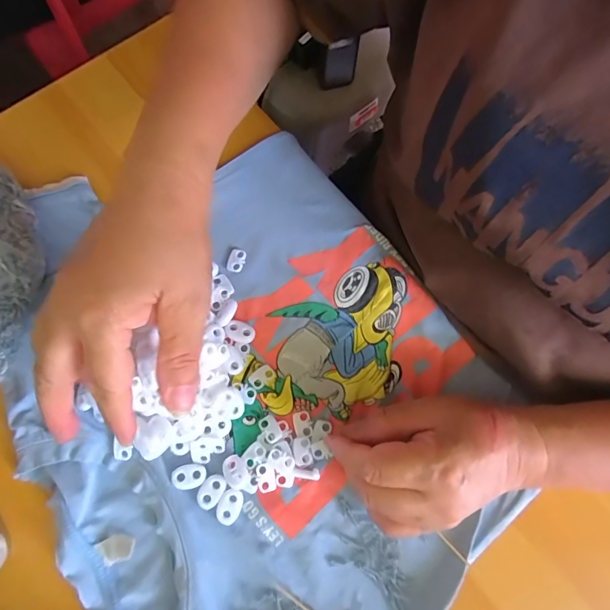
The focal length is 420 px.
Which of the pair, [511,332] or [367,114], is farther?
[367,114]

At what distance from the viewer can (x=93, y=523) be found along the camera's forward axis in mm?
269

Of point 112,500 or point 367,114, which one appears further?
point 367,114

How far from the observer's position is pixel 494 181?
211 millimetres

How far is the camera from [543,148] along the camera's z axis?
0.632 ft

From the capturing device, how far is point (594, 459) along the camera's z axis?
0.253m

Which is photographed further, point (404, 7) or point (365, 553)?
point (365, 553)

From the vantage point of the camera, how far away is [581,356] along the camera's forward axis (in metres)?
0.271

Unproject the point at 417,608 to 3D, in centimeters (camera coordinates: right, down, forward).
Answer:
(7.3, 19.7, 26.9)

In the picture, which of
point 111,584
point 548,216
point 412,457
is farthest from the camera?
point 111,584

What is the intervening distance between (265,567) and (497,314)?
0.224m

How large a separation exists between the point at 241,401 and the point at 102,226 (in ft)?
0.483

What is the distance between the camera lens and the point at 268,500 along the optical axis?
28.0 centimetres

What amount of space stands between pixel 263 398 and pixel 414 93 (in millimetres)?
221

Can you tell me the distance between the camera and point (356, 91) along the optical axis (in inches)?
25.79

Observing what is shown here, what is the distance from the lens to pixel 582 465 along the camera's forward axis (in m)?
0.253

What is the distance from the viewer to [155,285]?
0.670ft

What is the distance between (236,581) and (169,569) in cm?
4.4

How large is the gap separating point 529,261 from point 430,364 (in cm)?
11.5

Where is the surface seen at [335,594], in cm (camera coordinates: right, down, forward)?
(2.0, 18.9, 27.1)

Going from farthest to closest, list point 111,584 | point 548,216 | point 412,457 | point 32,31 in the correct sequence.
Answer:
point 32,31, point 111,584, point 412,457, point 548,216

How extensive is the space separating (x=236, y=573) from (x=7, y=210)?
11.40 inches

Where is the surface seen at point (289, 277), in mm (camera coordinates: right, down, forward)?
(-12, -21, 320)
